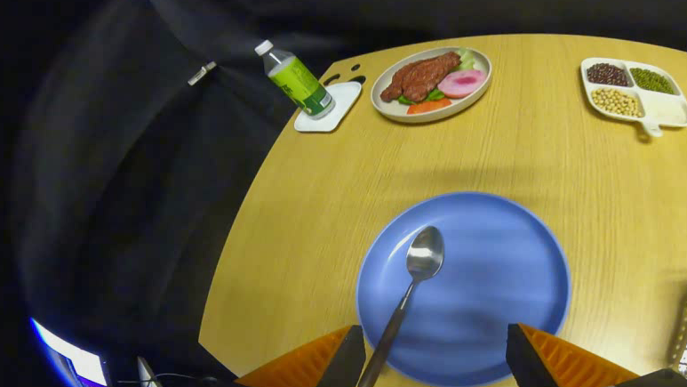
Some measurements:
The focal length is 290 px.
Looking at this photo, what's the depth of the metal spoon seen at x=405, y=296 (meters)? 0.264 m.
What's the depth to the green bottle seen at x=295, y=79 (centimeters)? Approximately 50.6 cm.
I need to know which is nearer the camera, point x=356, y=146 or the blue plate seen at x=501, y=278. The blue plate seen at x=501, y=278 is nearer.
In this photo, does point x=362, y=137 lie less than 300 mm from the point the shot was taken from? no
